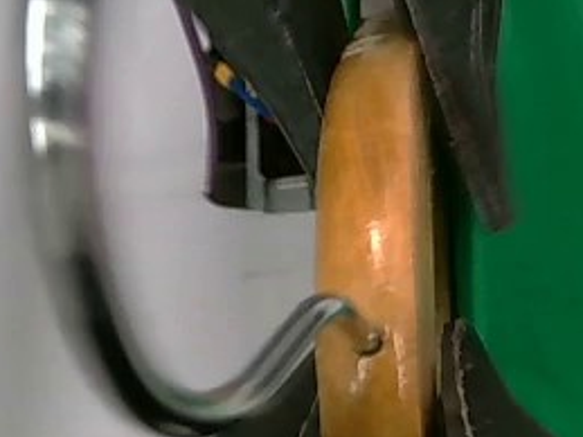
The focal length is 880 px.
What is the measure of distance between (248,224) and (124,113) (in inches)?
5.00

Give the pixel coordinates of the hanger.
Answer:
(381, 271)

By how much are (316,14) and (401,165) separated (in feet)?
0.170

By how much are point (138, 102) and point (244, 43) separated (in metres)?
0.503

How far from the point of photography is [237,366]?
1.799 feet

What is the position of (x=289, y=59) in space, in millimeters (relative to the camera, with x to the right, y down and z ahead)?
(0, -25, 141)

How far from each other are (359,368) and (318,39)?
69 mm

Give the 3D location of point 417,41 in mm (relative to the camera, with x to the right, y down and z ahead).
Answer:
(19, -26, 131)

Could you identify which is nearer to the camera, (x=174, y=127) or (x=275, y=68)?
(x=275, y=68)

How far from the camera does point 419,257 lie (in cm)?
9.8

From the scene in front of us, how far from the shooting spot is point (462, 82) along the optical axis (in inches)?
5.38

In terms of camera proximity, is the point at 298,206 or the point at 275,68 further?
the point at 298,206

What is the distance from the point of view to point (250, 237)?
573 millimetres

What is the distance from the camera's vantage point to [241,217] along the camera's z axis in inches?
22.81

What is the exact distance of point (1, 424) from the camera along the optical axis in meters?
0.588

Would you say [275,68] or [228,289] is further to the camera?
[228,289]

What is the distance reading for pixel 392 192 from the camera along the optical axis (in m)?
0.101

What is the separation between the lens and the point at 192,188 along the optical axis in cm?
59.8
